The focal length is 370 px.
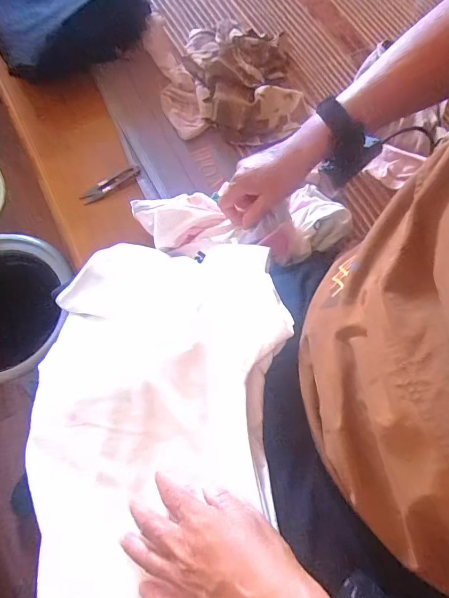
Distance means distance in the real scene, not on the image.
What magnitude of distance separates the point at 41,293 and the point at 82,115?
0.37m

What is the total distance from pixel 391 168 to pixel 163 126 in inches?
14.66

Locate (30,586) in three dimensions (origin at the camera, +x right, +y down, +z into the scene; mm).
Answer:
(-431, 637, 828)

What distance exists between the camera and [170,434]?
0.37 meters

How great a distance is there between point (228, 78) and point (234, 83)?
0.042 ft

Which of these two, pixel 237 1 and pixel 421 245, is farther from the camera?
pixel 237 1

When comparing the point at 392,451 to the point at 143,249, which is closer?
the point at 392,451

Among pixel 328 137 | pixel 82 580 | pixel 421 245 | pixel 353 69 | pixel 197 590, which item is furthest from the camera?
pixel 353 69

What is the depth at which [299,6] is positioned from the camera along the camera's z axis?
78.5 cm

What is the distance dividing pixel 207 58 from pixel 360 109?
1.200ft

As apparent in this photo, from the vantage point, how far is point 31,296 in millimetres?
788

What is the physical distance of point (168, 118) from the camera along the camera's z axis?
635 mm

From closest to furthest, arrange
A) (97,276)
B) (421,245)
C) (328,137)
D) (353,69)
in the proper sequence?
(421,245), (328,137), (97,276), (353,69)

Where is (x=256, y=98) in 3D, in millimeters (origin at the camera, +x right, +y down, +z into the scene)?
(51, -324, 604)

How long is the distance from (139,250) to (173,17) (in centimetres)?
51.8

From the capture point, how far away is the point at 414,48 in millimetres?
346

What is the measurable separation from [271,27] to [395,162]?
38.3 cm

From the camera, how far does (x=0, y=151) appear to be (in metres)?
1.60

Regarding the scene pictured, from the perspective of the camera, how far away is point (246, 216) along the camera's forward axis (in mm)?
475

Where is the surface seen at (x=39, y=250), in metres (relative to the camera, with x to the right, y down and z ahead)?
(-0.344, -0.091, 0.693)

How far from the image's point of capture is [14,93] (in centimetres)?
64.9

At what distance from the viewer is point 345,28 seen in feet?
2.52
